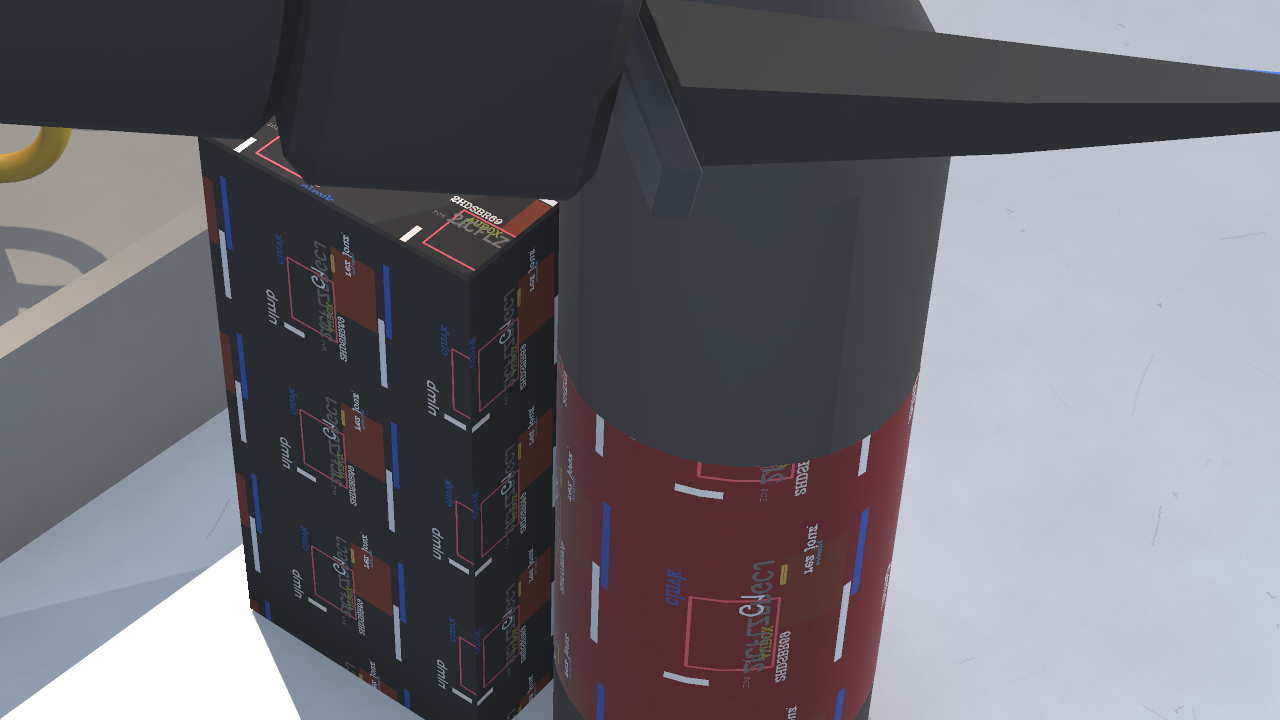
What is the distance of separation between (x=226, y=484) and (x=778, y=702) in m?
0.221

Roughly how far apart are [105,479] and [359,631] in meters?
0.113

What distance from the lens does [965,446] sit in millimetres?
814

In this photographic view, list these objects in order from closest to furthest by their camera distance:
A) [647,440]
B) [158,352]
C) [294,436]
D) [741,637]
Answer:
[647,440] → [741,637] → [294,436] → [158,352]

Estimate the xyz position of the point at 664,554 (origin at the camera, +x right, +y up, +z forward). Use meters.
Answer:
(0.006, -0.047, 0.613)

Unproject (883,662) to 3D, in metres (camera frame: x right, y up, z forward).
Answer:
(0.071, -0.088, 0.748)

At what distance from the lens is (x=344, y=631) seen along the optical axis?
72.7cm

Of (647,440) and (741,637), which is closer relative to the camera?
(647,440)

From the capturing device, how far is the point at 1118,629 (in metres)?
0.760

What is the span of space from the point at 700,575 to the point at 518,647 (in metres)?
0.110

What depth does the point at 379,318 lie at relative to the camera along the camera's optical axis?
628 mm

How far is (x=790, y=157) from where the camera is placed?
38.9 centimetres

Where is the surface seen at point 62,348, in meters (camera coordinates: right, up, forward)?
(-0.166, 0.003, 0.740)

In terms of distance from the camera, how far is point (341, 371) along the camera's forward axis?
2.138 ft

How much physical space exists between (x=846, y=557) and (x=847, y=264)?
0.100 m

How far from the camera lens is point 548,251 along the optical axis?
62.2 centimetres

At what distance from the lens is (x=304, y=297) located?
0.643m

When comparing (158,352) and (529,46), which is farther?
(158,352)

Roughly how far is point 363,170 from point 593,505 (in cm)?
25.4

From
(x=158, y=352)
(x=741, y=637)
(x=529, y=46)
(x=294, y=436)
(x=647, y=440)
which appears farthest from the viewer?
(x=158, y=352)

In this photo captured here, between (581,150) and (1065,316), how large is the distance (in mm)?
500

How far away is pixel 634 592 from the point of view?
2.061 ft
